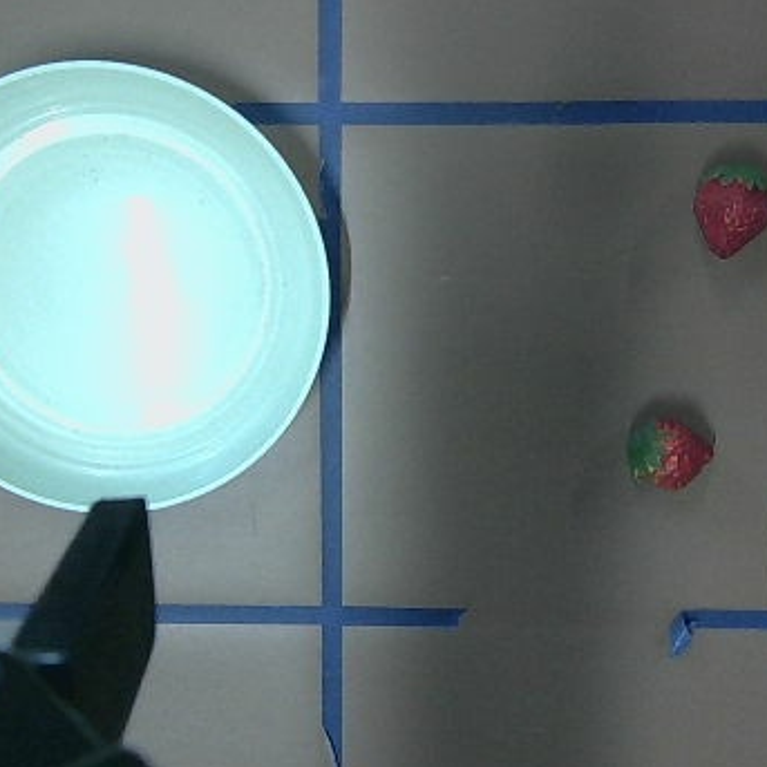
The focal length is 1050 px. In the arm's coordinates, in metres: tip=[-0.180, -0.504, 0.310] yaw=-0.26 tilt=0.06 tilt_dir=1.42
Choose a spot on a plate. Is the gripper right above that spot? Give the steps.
Plate: pixel (101, 280)
Spot straight below the gripper: (433, 259)
Offset right in the image ≈ -0.147 m
Offset up in the image ≈ -0.007 m
Image right, in the arm's axes = (cos(yaw), sin(yaw)) = (cos(-0.26), sin(-0.26)) = (0.966, -0.257)
Image up, in the arm's axes = (-sin(yaw), cos(yaw)) = (0.257, 0.966)
Move = offset right * image right + offset up * image up = -0.147 * (0.966, -0.257) + (-0.007) * (0.257, 0.966) = (-0.144, 0.031) m
Goal = tip + move = (-0.180, -0.504) + (-0.144, 0.031) = (-0.324, -0.473) m
Length of the move = sqrt((-0.144)^2 + 0.031^2) = 0.147 m
Lined up (within 0.02 m)? 0.147 >= 0.02, so no
